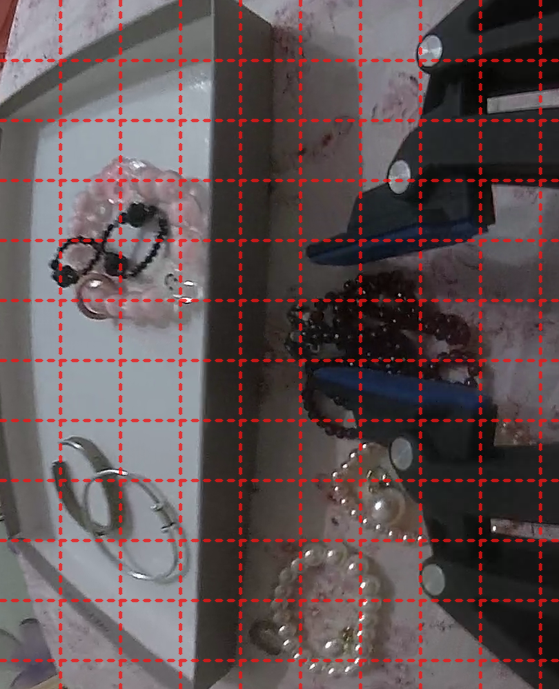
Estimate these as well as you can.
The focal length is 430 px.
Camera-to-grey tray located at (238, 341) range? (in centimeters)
13.8
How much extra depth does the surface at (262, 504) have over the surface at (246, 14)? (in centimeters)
5.4
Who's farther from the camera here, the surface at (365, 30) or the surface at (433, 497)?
surface at (365, 30)
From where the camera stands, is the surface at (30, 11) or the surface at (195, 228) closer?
surface at (195, 228)
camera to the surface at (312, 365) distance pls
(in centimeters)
14.2
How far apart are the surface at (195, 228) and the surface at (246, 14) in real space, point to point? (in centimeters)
8.2
